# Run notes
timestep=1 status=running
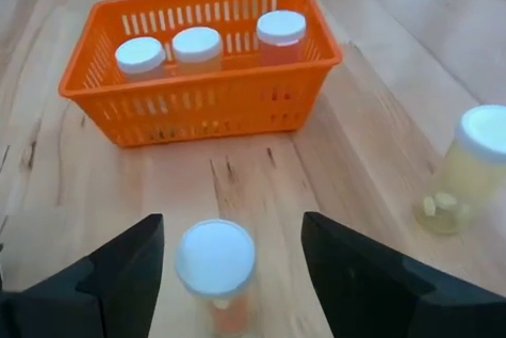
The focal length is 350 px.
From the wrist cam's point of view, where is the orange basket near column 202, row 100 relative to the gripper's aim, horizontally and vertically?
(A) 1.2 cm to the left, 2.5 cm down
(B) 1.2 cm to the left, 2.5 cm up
B
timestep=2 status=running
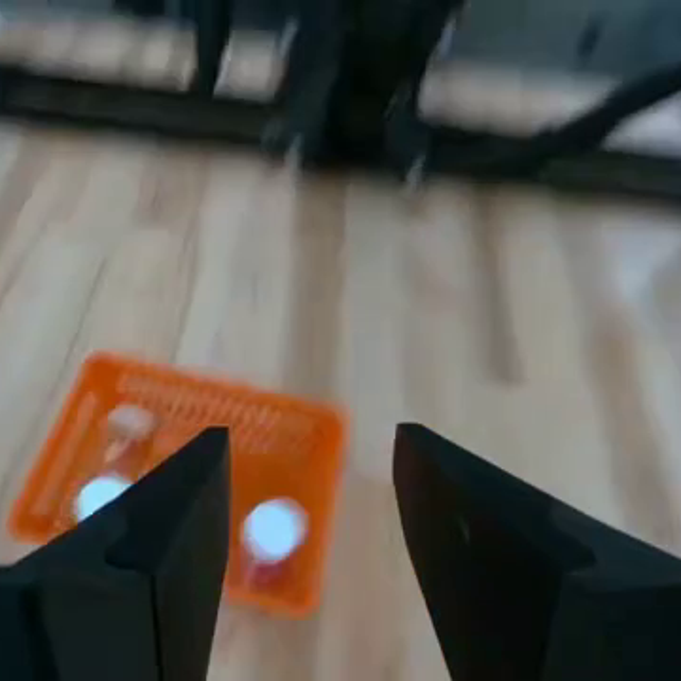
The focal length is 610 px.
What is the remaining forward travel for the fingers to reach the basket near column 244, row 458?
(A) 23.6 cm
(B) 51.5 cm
A
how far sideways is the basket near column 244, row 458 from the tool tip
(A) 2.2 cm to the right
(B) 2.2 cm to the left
B
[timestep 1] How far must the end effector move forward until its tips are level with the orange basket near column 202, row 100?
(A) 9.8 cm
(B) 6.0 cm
A
